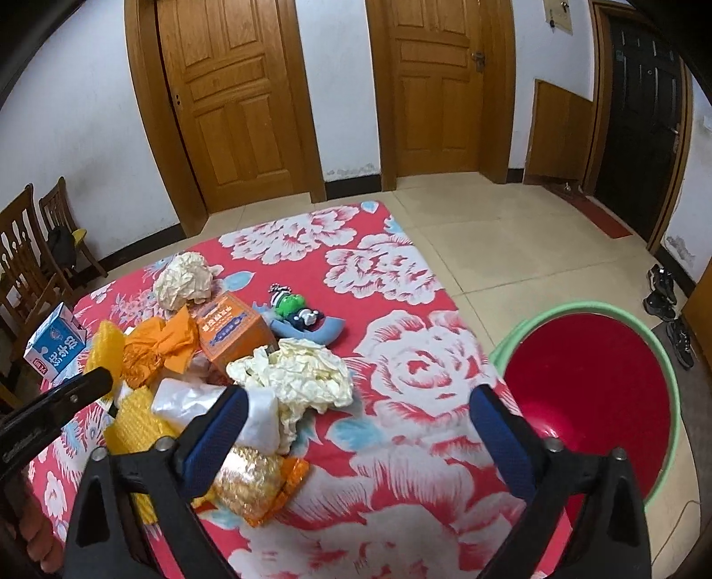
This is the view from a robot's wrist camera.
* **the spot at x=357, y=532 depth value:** 11.1 cm
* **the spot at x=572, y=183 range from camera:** 161.5 cm
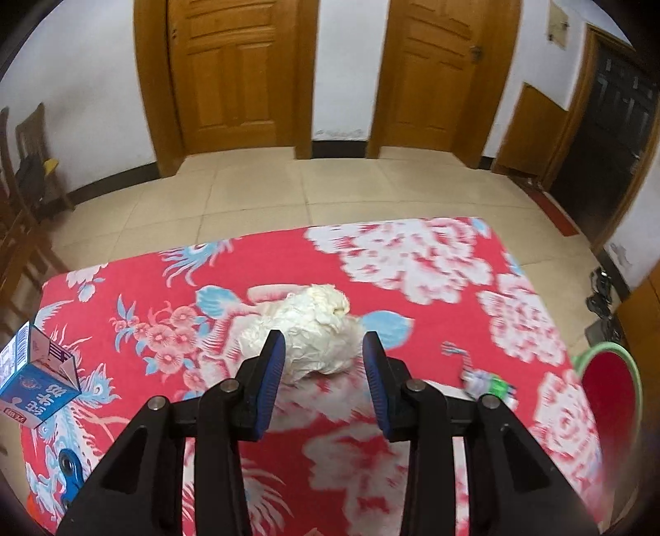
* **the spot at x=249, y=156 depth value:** 145.8 cm
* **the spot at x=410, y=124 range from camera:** 156.5 cm
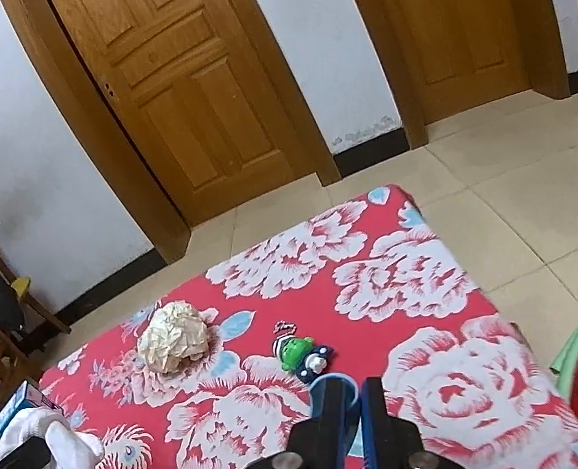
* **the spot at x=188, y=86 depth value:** 172.9 cm
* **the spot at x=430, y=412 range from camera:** 18.0 cm
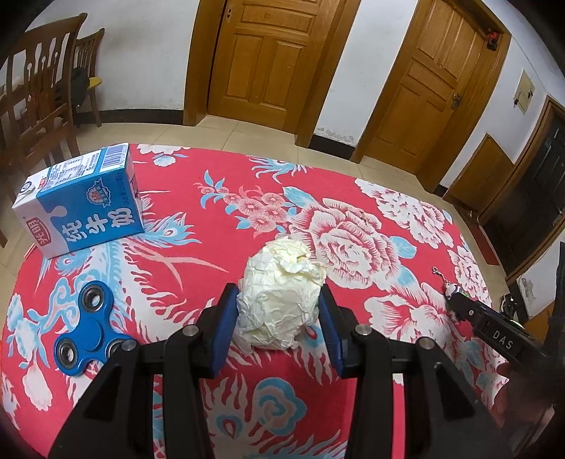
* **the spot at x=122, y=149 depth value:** 11.6 cm
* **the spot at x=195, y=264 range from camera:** 14.7 cm
